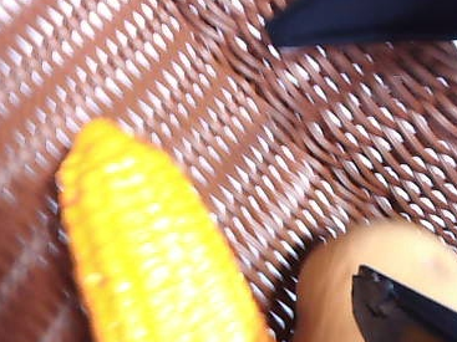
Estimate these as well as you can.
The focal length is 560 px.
Sideways move to line up with the orange corn seen at [173, 321], please. Right 0.3 centimeters.
Does the basket seen at [4, 61] lie left or right of the jaws? Left.
